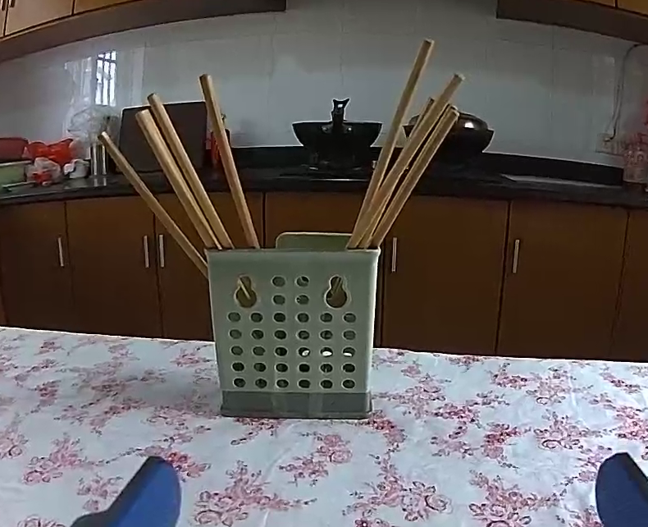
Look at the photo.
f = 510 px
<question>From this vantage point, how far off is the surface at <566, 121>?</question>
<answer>192.0 cm</answer>
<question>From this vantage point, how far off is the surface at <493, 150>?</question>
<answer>199.0 cm</answer>
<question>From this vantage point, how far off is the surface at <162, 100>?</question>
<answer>212.0 cm</answer>
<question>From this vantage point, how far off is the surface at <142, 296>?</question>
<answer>168.4 cm</answer>
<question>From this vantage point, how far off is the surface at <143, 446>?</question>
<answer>35.9 cm</answer>
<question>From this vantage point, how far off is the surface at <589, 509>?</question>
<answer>27.0 cm</answer>
